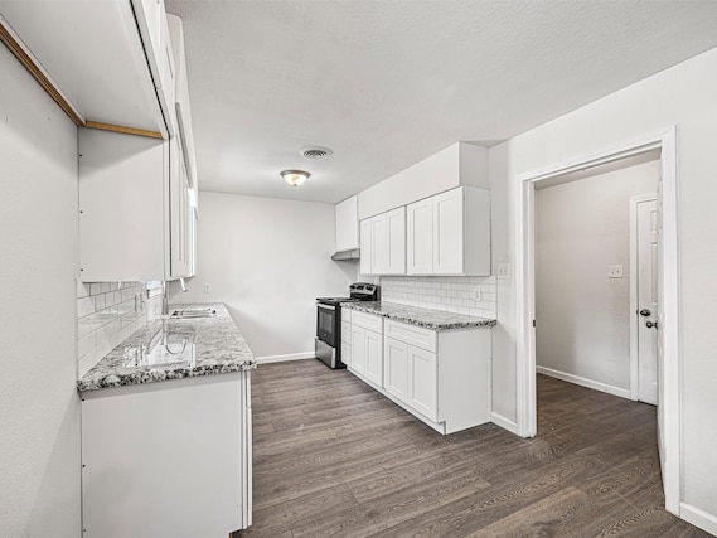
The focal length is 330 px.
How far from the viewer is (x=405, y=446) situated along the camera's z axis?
2.45m

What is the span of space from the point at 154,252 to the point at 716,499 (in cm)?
290

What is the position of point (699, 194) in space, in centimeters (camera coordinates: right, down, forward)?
(172, -37, 175)

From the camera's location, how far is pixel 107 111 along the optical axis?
118 centimetres

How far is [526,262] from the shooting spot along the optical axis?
2613 mm

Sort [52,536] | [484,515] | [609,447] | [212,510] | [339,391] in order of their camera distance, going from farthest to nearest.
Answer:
1. [339,391]
2. [609,447]
3. [484,515]
4. [212,510]
5. [52,536]

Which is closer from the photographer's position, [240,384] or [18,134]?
[18,134]

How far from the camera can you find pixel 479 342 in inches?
111

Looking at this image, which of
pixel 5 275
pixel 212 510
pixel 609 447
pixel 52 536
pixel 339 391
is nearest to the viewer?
pixel 5 275

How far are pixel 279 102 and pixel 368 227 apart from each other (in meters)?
2.30

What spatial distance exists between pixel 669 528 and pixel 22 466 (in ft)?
8.92

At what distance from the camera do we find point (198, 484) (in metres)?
1.41

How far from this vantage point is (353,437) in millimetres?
2565

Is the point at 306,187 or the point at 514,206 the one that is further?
the point at 306,187

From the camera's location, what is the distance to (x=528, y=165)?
2.59 meters

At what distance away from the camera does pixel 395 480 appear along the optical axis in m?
2.06

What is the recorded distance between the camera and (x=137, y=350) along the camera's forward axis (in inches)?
67.0

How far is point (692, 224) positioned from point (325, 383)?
3.30 meters

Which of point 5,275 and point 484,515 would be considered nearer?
point 5,275

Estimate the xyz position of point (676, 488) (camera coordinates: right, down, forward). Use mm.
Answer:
(1668, 1156, 1819)

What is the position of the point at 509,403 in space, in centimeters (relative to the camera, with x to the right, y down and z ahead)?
(121, 108, 271)

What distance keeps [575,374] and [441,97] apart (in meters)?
3.49

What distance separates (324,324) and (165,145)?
3453 millimetres
